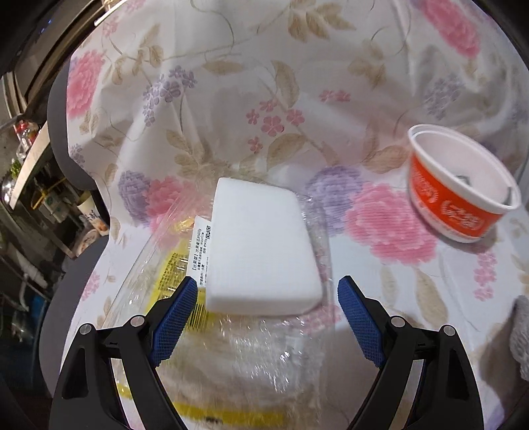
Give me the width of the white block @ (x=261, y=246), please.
6.9 cm

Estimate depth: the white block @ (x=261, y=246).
12.6 cm

